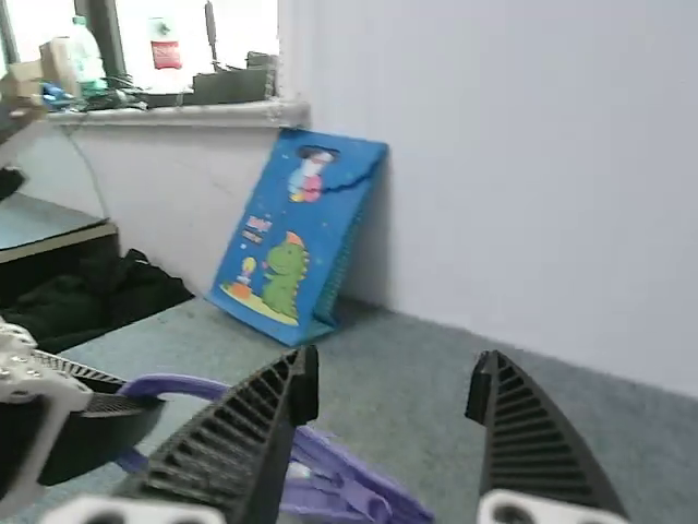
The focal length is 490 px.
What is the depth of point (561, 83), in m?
0.441
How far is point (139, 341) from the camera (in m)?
0.624
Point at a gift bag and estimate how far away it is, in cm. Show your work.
Pixel: (296, 234)
Edges: (264, 332), (325, 134)
Size in pixels = √((325 - 264)² + (332 - 134)²) = 207 px
Actual size ≈ 26.6 cm
Depth = focal length · actual size / size in pixels = 490 · 26.6 / 207 = 63.0 cm
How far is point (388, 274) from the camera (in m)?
0.640
